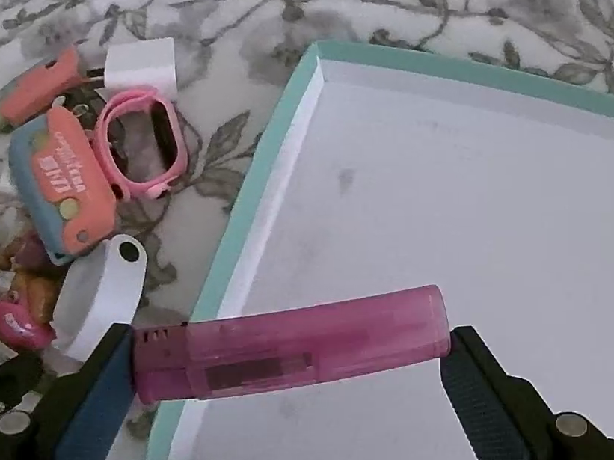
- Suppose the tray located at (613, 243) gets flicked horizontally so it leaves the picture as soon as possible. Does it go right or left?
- Right.
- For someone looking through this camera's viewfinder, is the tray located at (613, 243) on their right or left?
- Right.
